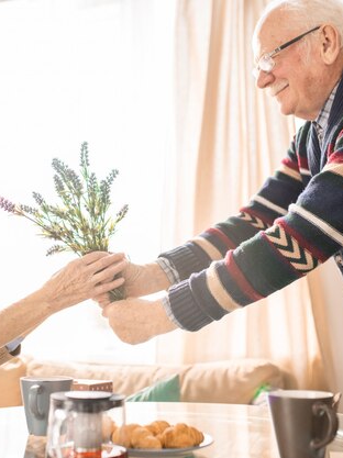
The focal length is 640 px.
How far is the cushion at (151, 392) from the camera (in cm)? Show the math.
Edges: (126, 397), (180, 397)
Actual span ≈ 24.1 cm
Span in pixels = 180 − 126 = 54 px
Distance = focal length × actual span ÷ span in pixels = 640 × 24.1 ÷ 54 = 285.6 cm
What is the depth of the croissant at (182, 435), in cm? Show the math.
Edges: (160, 438), (202, 433)
Actual span ≈ 7.7 cm
Span in pixels = √((202 − 160)² + (438 − 433)²) = 42 px
Distance = focal length × actual span ÷ span in pixels = 640 × 7.7 ÷ 42 = 117.3 cm
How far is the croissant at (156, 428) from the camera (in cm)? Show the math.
Edges: (150, 430), (168, 422)
Actual span ≈ 3.8 cm
Span in pixels = √((168 − 150)² + (430 − 422)²) = 20 px
Distance = focal length × actual span ÷ span in pixels = 640 × 3.8 ÷ 20 = 121.6 cm
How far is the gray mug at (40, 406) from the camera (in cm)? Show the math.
Edges: (45, 377), (45, 435)
Actual span ≈ 11.4 cm
Span in pixels = 435 − 377 = 58 px
Distance = focal length × actual span ÷ span in pixels = 640 × 11.4 ÷ 58 = 125.8 cm
